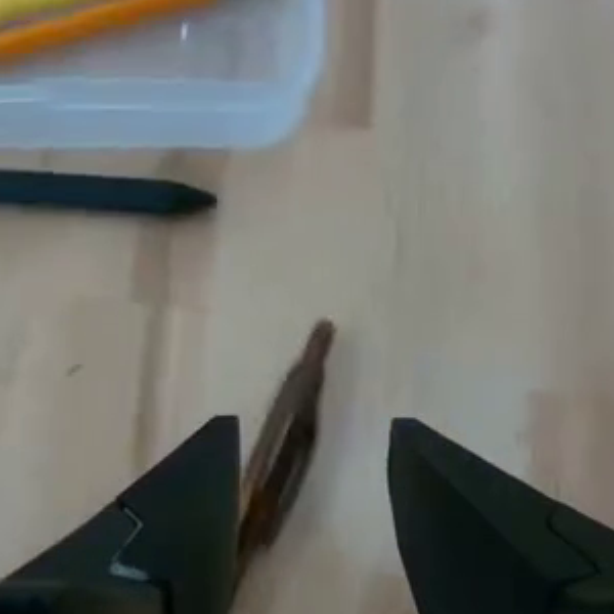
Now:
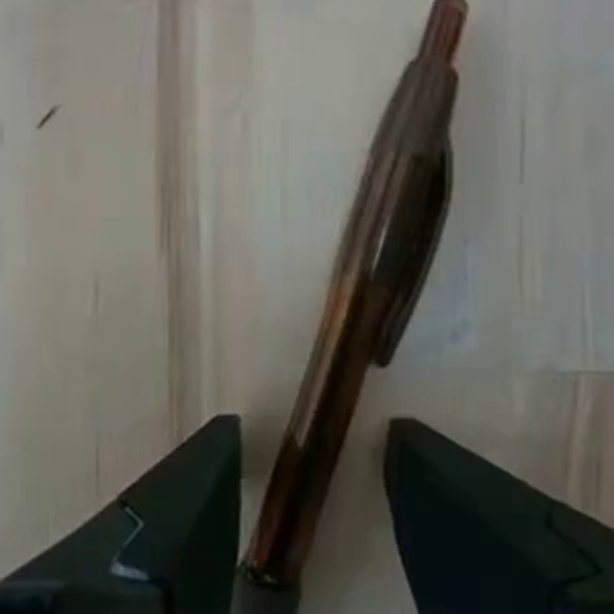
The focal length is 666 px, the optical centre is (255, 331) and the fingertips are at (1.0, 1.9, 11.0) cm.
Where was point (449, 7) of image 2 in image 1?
[324, 330]
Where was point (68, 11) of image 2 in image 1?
[95, 307]
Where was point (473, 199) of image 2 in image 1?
[336, 447]
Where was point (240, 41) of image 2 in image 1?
[194, 335]
